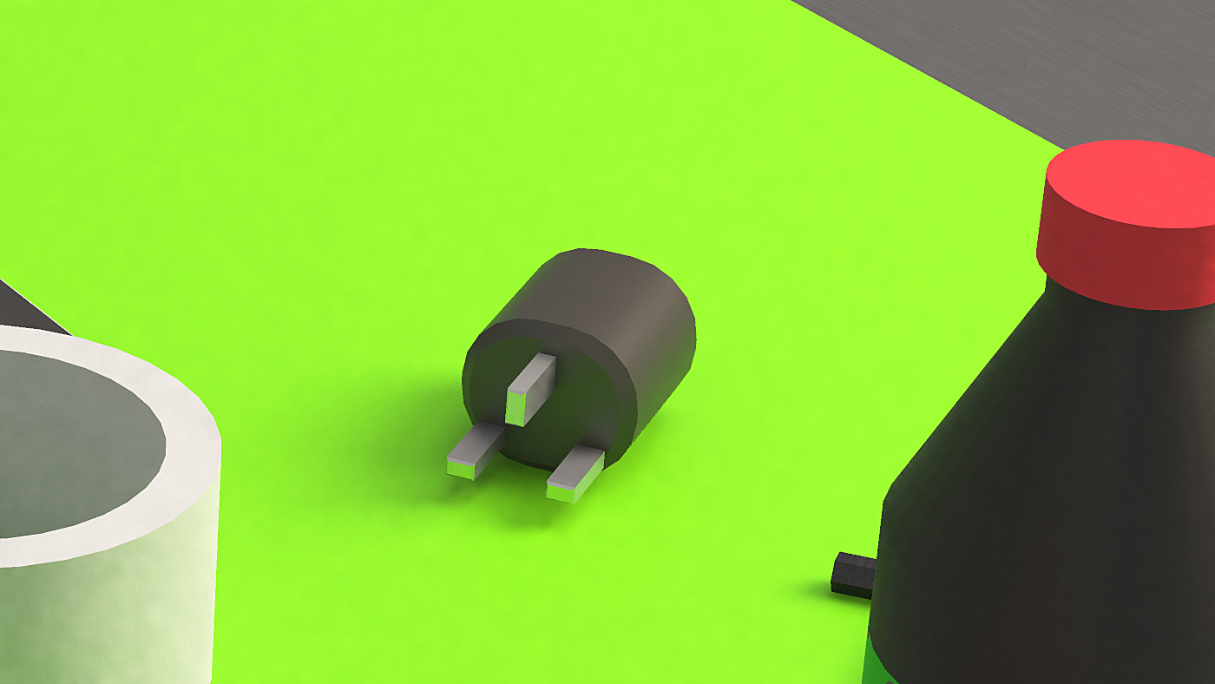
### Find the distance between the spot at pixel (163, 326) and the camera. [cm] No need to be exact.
105 centimeters

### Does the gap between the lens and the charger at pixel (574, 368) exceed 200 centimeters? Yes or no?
No

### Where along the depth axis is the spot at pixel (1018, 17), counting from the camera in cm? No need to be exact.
339 centimeters

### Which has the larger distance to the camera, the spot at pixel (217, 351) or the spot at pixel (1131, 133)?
The spot at pixel (1131, 133)

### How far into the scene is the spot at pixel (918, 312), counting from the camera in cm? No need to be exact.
109 centimeters

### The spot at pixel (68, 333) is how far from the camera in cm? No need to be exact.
103 centimeters

